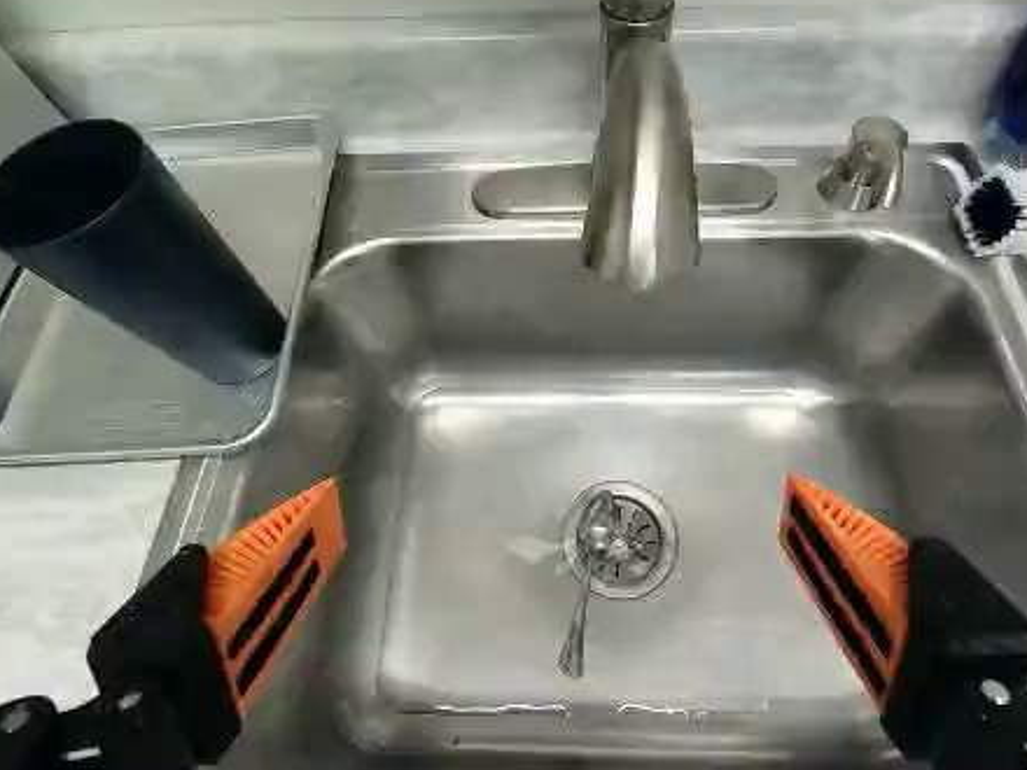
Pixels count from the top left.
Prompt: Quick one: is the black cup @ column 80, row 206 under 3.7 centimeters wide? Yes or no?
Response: No

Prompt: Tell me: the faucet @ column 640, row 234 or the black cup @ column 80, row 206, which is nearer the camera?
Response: The faucet

